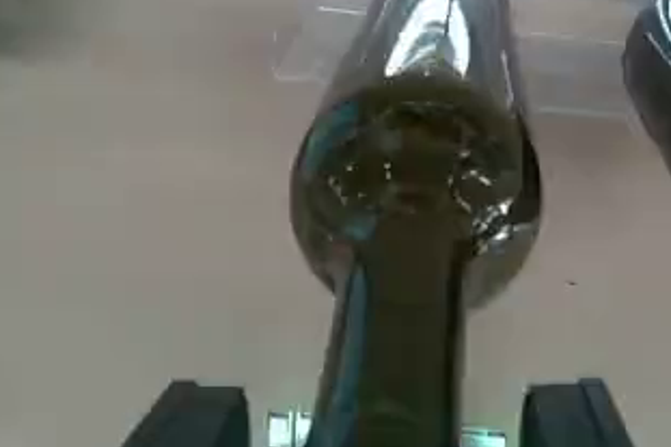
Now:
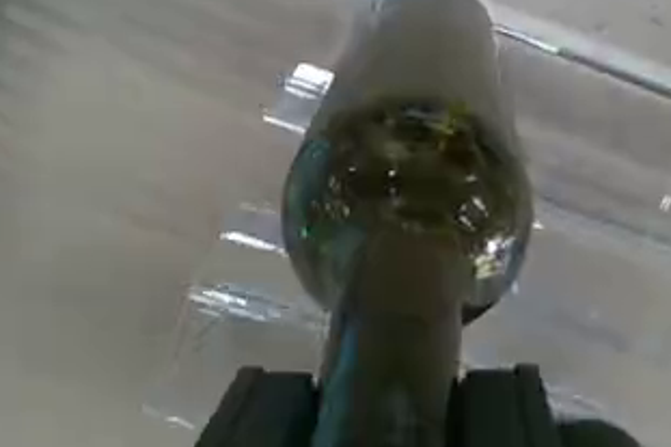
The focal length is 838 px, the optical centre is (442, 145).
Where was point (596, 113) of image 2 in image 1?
out of view
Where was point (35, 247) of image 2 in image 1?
[134, 9]
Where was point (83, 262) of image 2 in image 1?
[181, 15]
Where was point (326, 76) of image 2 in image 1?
out of view
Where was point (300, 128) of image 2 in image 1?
out of view
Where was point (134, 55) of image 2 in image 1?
out of view
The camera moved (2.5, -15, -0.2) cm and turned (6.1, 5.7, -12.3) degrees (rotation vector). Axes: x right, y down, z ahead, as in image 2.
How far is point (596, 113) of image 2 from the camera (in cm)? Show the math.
In image 1: out of view, so can't triangulate
Depth ~ 53.8 cm
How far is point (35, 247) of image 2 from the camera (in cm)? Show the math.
In image 1: (134, 9)
Lens distortion: small
With the camera's turn undone = (134, 9) rotated by (-6.1, -5.7, 12.3) degrees = (70, 22)
Shift in y = 22 - 247 = -225 px
Pixels from centre = 22 - 145 = -123 px
Depth = (focal length * move down - pixels from centre * move ahead) / shift = (838 * (-15) - (-123) * (-0.2)) / (-225) = (-12570 - 24.6) / (-225) = -12594.6 / (-225) = 56.0 cm
